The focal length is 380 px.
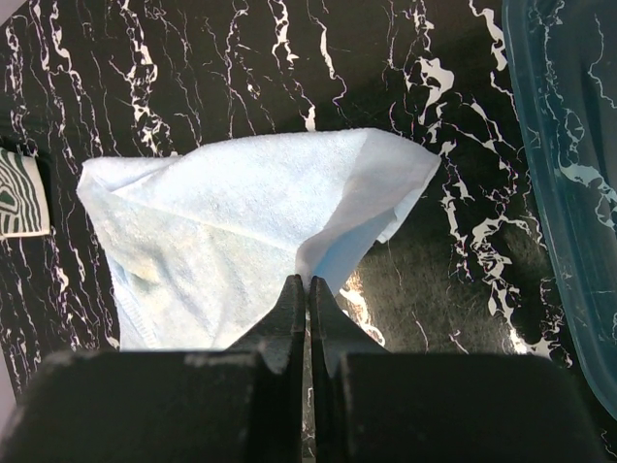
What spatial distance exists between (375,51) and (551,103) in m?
0.156

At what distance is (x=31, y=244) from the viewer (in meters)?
0.628

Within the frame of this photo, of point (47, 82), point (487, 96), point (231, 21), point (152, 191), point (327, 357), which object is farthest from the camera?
point (47, 82)

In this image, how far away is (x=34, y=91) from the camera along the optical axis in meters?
0.584

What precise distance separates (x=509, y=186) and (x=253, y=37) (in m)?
0.299

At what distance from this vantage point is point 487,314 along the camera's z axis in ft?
1.090

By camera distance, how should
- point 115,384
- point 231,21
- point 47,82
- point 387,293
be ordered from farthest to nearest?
point 47,82, point 231,21, point 387,293, point 115,384

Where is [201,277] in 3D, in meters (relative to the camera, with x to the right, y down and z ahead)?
(-0.133, 0.057, 0.471)

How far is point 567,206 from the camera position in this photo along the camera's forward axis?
298mm

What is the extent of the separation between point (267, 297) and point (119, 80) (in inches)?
13.73

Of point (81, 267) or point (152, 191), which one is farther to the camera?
point (81, 267)

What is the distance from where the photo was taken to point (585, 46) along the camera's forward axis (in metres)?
0.284

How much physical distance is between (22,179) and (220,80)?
1.293ft

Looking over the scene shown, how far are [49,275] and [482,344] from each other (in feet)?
2.097

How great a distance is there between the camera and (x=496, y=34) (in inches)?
12.17

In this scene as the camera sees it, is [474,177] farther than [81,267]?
No

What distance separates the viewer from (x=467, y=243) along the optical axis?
33.4 centimetres

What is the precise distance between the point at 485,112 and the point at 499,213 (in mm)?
86

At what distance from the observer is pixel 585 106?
0.287m

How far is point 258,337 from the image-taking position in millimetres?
87

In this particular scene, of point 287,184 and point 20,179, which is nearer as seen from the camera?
point 287,184

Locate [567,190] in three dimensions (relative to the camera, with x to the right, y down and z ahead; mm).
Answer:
(206, -32, 297)

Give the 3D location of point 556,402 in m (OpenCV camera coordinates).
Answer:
(0.021, 0.014, 0.031)
